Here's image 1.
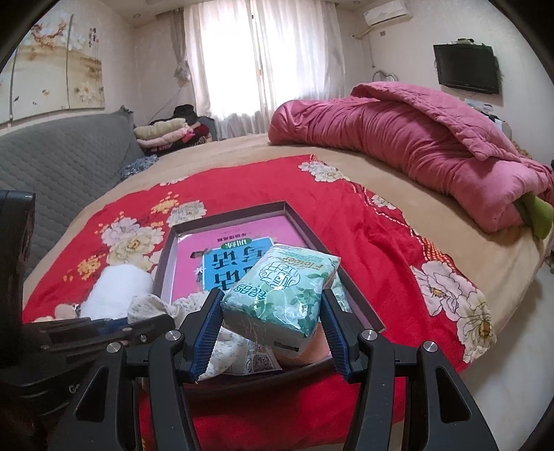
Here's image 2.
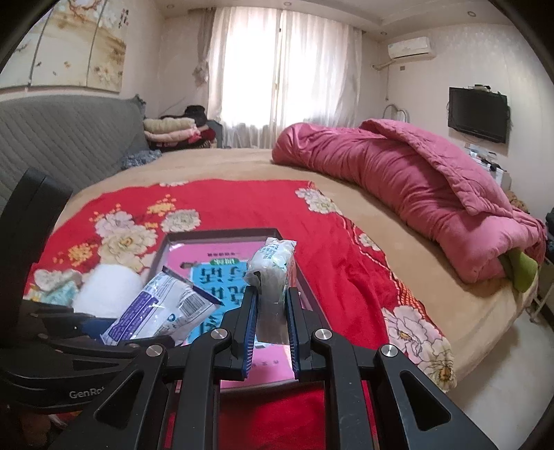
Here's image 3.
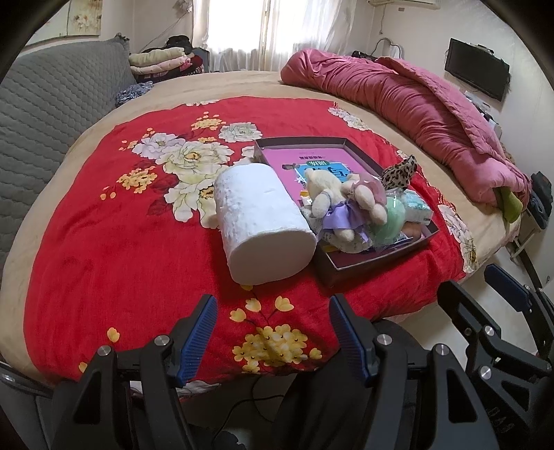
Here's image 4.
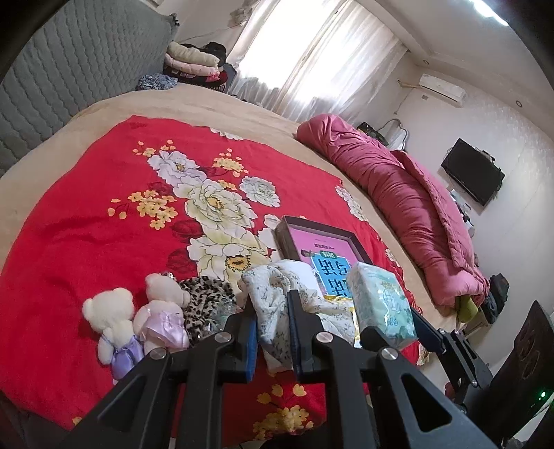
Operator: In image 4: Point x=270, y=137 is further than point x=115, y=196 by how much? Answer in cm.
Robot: Point x=270, y=137 is farther by 64.5 cm.
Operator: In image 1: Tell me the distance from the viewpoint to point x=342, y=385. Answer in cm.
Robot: Depth: 14.7 cm.
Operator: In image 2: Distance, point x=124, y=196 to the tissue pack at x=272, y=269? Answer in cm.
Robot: ~75.9 cm
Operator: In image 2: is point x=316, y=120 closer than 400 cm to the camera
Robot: yes
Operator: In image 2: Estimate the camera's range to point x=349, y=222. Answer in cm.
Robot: Around 53.5 cm.
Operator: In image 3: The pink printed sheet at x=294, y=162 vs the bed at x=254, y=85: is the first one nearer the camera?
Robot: yes
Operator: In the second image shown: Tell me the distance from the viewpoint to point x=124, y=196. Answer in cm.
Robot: Estimated at 62.4 cm.
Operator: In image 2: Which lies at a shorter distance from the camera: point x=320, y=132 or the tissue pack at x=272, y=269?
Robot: Going with the tissue pack at x=272, y=269.
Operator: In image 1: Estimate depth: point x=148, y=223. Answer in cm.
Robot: 48.8 cm, roughly.
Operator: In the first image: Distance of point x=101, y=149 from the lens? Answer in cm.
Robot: Approximately 97.6 cm.
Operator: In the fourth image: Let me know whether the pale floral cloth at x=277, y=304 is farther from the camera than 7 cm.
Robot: yes
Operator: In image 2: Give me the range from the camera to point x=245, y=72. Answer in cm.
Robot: 213.2 cm, roughly.
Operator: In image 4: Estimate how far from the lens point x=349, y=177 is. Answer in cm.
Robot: Roughly 107.6 cm from the viewpoint.
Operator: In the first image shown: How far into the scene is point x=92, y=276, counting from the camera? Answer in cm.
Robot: It's roughly 31.3 cm from the lens.
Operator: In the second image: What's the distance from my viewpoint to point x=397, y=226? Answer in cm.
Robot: About 55.8 cm from the camera.
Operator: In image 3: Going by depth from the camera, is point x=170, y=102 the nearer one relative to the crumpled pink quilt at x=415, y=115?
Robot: no
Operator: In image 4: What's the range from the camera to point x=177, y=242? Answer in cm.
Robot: 28.7 cm or so.
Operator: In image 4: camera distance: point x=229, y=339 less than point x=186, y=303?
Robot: yes
